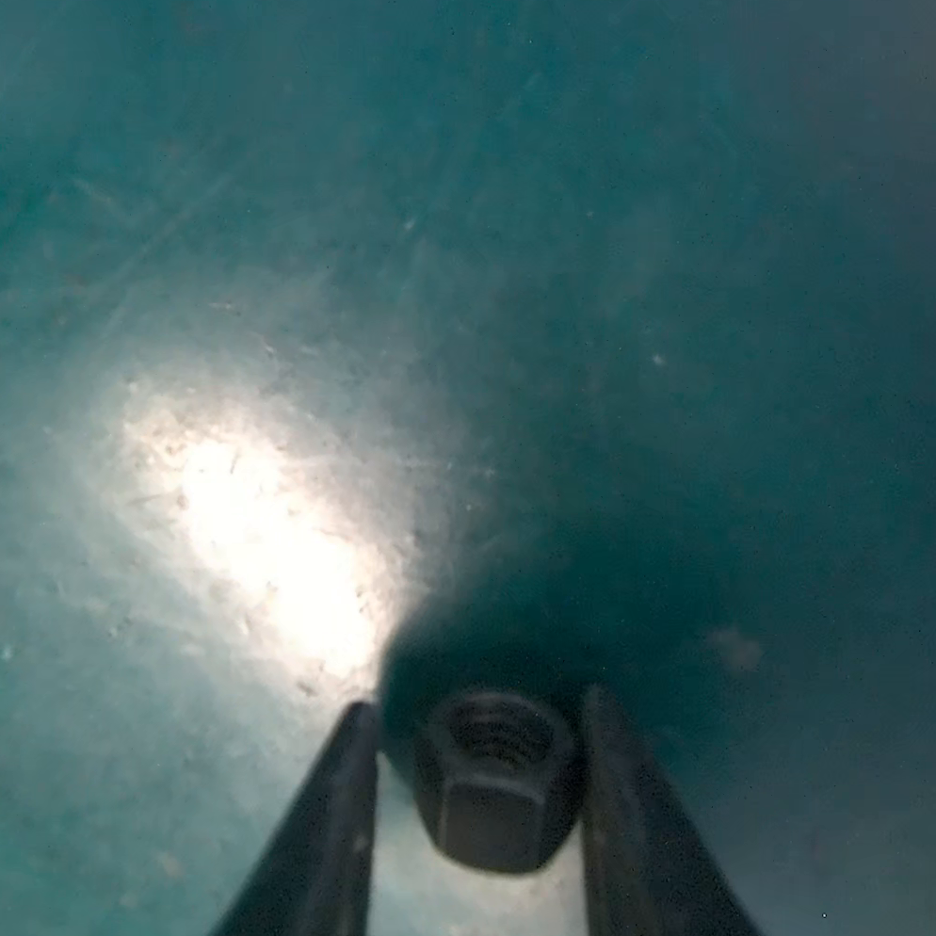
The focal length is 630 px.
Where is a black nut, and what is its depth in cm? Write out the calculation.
Position in the image: (498, 758)
Opposite edges: (414, 781), (582, 781)
Size in pixels = 582 - 414 = 168 px
Actual size: about 2.2 cm
Distance from the camera = focal length * actual size / size in pixels = 630 * 2.2 / 168 = 8.2 cm
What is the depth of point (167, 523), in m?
0.103
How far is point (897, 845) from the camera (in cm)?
9.1
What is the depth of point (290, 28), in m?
0.096
